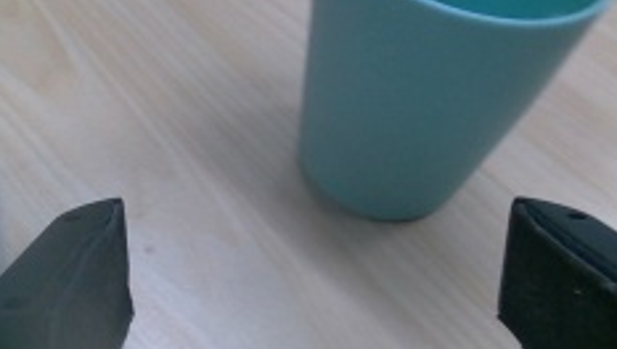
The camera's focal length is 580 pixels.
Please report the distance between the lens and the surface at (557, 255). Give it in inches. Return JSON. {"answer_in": 3.5}
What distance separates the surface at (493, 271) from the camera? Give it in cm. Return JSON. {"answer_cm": 22.4}
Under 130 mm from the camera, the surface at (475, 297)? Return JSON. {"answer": false}
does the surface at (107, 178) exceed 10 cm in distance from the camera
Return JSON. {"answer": true}
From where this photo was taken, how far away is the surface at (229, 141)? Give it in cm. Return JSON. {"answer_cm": 24.1}
